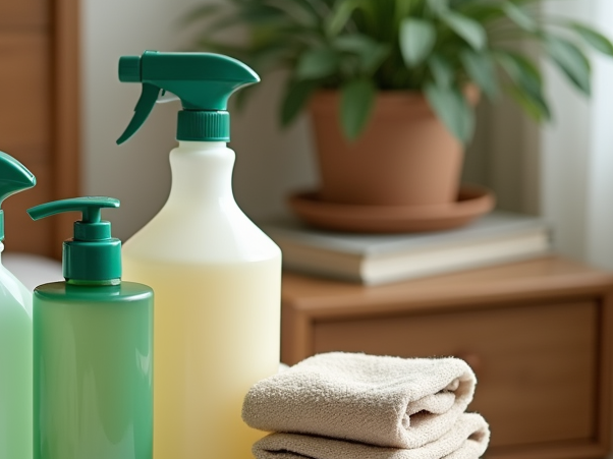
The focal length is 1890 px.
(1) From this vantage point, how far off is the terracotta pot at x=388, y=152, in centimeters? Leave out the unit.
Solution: 178.2
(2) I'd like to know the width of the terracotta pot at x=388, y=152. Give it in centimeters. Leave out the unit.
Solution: 13.9
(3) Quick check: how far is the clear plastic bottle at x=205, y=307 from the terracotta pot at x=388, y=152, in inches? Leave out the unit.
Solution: 30.9
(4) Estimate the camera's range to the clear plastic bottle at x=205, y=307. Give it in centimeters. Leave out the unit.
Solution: 104.3
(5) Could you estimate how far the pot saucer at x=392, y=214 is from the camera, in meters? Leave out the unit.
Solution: 1.762
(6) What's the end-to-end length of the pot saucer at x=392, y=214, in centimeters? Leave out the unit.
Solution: 18.5
